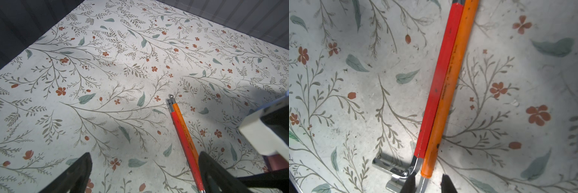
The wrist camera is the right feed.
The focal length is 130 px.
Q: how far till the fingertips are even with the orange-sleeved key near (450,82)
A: 0.043 m.
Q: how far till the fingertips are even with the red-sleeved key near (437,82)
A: 0.047 m.
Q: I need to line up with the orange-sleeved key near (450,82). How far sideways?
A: Right: 0.020 m.
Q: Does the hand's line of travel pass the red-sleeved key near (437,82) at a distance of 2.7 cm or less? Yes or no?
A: No.
